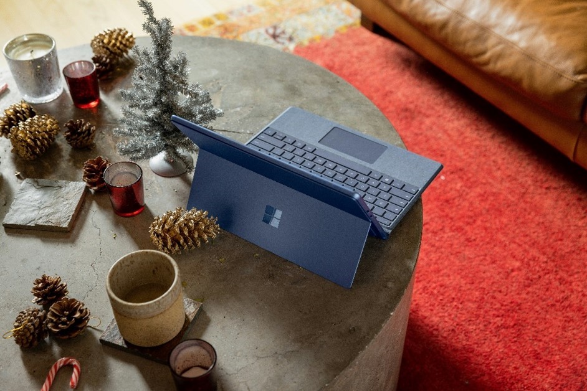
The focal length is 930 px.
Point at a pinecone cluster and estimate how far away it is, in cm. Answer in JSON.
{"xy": [52, 317], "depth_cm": 114.7}
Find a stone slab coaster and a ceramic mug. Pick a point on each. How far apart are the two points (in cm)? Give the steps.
Stone slab coaster: pixel (153, 351), depth ≈ 113.1 cm
Ceramic mug: pixel (147, 297), depth ≈ 113.7 cm
Offset in the image plane ≈ 6.6 cm
Depth offset = 113.7 - 113.1 = 0.6 cm
Straight-line distance = √(offset in the image plane² + depth offset²) = √(6.6² + 0.6²) = 6.6 cm
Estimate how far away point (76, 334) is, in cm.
115.0
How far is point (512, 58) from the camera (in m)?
1.80
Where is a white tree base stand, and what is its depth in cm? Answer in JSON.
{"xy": [167, 165], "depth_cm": 138.8}
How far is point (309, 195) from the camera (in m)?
1.20
